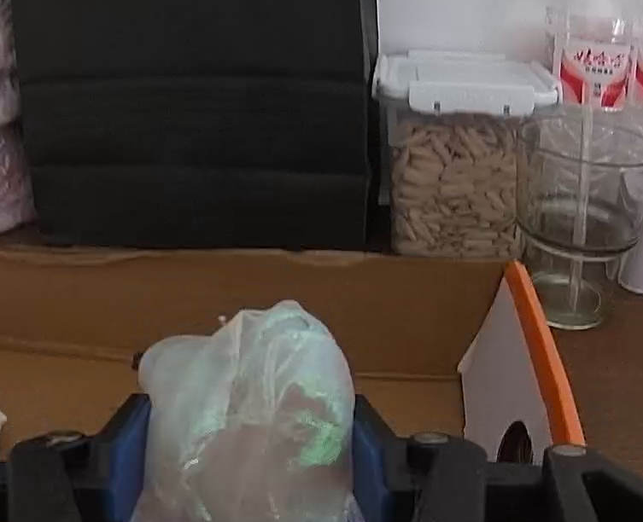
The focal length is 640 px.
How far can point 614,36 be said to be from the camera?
1.307 feet

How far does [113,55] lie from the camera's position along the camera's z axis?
0.401 meters

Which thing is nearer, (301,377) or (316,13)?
(301,377)

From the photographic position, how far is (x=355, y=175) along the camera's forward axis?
0.408m

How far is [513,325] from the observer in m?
0.264

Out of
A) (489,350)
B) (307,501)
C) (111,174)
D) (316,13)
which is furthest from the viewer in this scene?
(111,174)

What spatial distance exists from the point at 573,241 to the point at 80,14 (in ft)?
1.148

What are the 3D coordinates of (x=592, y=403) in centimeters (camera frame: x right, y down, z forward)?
(14.2, 7.3, 30.5)

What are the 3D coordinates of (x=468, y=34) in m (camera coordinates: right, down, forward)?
(0.117, -0.175, 0.465)

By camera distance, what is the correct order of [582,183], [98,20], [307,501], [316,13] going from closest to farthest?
[307,501], [582,183], [316,13], [98,20]

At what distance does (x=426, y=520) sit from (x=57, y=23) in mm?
427

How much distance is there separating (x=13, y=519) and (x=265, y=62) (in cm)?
35.5

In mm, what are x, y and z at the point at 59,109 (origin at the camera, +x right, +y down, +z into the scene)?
(-188, -111, 423)

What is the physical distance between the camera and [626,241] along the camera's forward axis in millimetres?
341

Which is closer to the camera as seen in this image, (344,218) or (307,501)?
(307,501)

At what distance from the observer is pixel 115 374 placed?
1.069 ft

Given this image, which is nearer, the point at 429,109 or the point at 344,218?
the point at 429,109

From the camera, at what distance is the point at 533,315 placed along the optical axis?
0.246 m

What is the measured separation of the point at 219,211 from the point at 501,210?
19.3cm

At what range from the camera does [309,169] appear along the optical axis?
41.2cm

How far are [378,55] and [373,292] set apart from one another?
220 mm

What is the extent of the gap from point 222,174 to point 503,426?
262mm

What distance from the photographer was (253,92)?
0.395 metres
